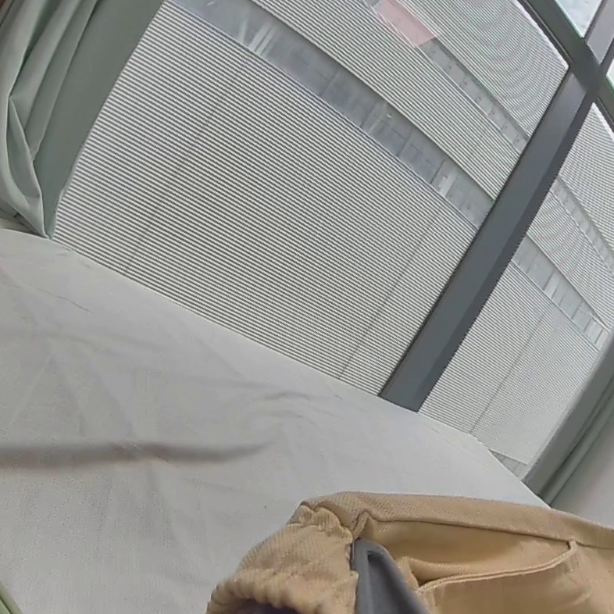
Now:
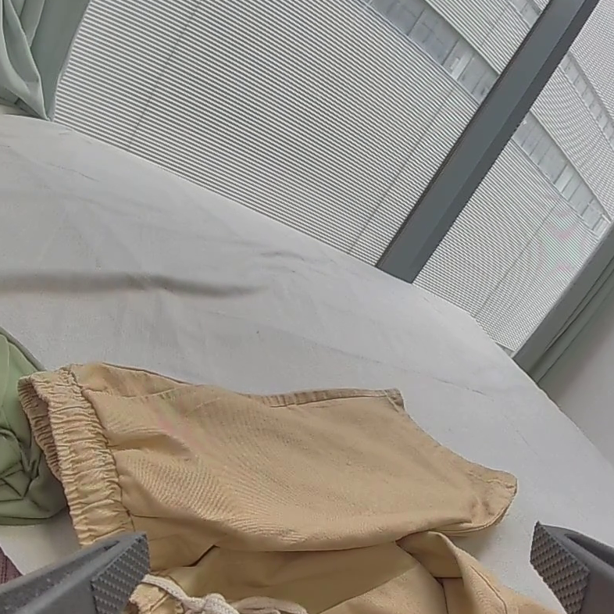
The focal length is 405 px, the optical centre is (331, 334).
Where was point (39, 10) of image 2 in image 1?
[45, 123]
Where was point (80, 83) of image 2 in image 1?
[81, 202]
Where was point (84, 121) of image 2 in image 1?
[83, 242]
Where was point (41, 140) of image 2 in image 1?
[35, 261]
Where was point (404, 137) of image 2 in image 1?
[405, 264]
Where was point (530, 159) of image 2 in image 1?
[528, 279]
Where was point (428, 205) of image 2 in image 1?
[431, 331]
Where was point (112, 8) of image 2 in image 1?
[118, 128]
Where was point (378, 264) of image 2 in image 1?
[382, 393]
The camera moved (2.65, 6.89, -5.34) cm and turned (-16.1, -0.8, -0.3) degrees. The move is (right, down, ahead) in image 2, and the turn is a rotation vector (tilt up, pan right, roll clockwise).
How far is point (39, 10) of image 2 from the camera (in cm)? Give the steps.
Same point in image 1: (45, 123)
Lens distortion: too large to triangulate
Estimated depth ≈ 62.4 cm
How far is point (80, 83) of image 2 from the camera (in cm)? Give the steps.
Same point in image 1: (81, 202)
Lens distortion: too large to triangulate
Estimated depth ≈ 82.9 cm
